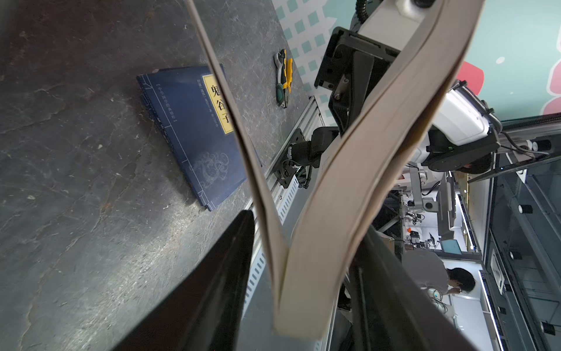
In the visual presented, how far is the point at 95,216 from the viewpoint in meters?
0.235

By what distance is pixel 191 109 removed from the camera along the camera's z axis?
0.328 m

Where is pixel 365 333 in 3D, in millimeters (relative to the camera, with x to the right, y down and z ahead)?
(33, 57, 74)

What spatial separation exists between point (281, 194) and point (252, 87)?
25.8 centimetres

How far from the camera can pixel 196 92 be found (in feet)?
1.091

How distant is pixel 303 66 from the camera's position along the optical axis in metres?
0.690

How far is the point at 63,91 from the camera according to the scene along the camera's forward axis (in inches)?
9.29

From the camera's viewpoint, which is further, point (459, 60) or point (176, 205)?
point (176, 205)

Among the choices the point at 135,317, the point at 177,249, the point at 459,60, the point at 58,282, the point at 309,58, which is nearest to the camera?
the point at 459,60

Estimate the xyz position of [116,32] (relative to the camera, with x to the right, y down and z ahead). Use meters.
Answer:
(-0.239, -0.190, 0.286)

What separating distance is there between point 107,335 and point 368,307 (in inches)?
11.70

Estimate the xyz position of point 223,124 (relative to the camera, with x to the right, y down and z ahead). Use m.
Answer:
(-0.103, -0.081, 0.363)

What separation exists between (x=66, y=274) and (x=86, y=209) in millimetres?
64

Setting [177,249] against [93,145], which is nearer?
[93,145]

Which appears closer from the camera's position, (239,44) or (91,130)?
(91,130)

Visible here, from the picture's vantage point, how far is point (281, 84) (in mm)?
551

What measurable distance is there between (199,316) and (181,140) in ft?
1.023

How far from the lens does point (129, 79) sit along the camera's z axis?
29.7 centimetres

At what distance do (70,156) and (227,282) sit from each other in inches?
11.13

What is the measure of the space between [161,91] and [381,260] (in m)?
0.350

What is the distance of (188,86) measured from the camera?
0.325m

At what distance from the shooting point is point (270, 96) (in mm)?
525

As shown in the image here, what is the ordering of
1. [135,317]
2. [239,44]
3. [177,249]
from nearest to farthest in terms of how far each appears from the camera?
[135,317], [177,249], [239,44]
